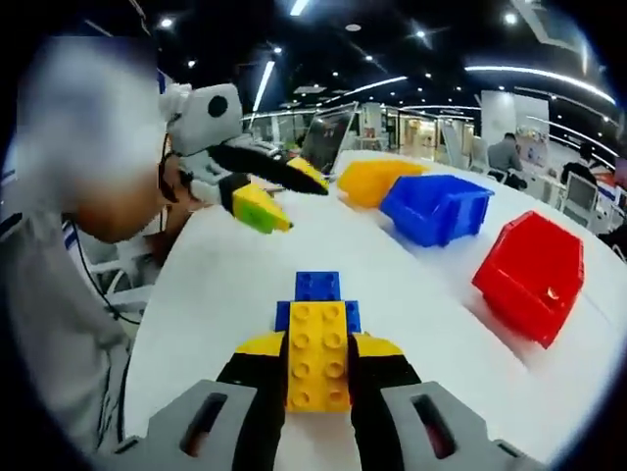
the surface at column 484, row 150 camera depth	71 inches
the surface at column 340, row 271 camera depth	9 inches
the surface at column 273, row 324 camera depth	7 inches
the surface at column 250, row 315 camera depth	7 inches
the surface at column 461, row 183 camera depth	12 inches
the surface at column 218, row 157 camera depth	8 inches
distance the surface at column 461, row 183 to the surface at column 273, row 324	15 inches
